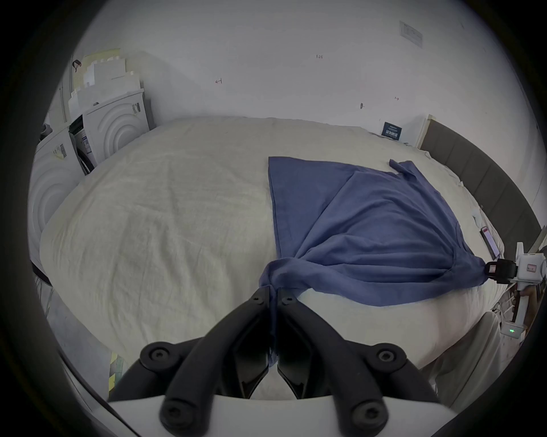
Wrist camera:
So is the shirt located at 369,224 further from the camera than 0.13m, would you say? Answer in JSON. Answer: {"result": true}
